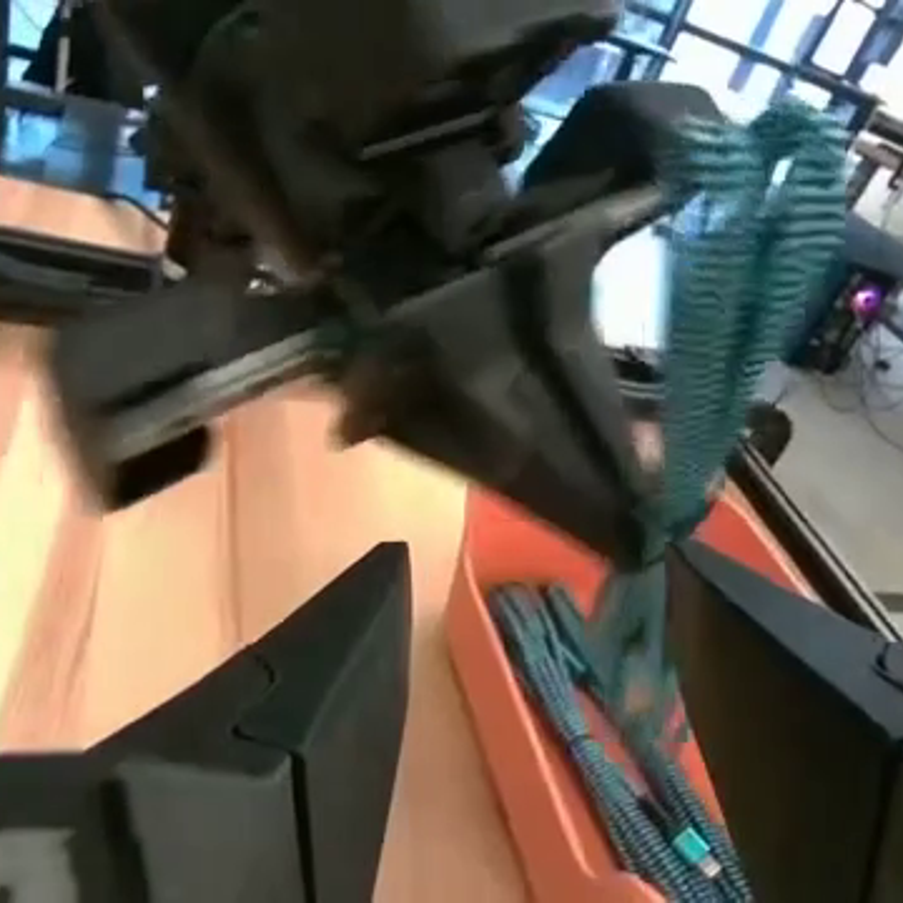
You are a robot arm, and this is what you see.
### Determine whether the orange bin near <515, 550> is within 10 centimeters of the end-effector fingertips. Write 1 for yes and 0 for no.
0

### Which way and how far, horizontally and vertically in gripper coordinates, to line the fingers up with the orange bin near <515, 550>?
right 0.4 centimeters; down 12.5 centimeters

